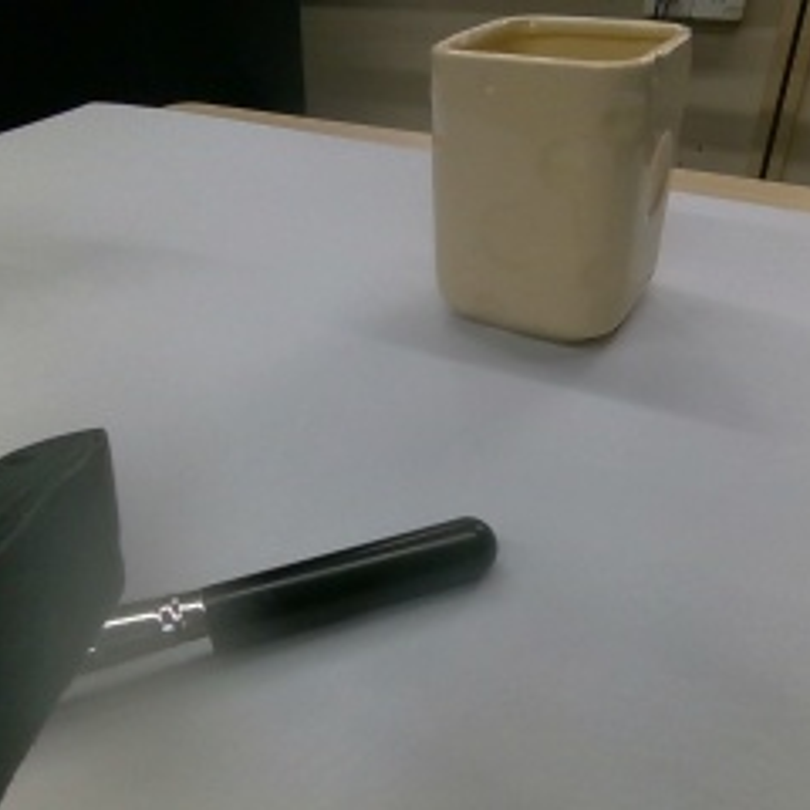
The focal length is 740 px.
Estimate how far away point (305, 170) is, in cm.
48.7
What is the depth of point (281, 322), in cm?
32.6
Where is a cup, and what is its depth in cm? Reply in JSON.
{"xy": [558, 89], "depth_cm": 24.0}
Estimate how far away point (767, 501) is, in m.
0.223
